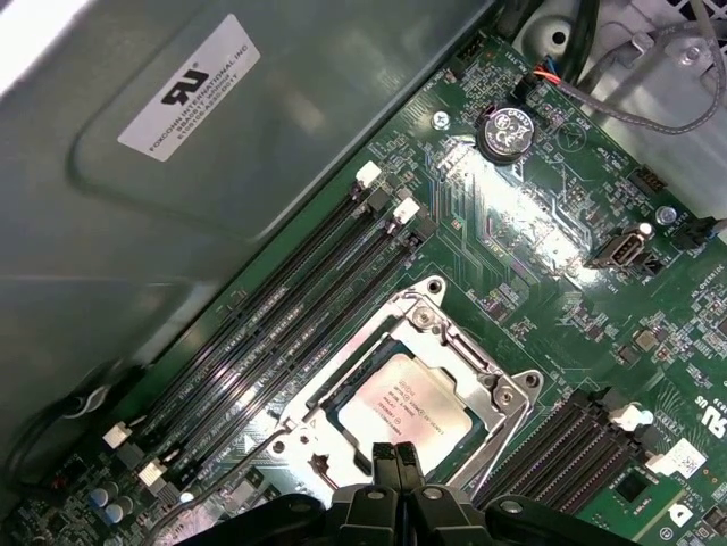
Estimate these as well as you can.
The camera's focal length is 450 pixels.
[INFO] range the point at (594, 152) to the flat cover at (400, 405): 13.2 cm.
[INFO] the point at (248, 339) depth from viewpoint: 19.0 cm.
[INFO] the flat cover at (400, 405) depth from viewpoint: 18.0 cm.
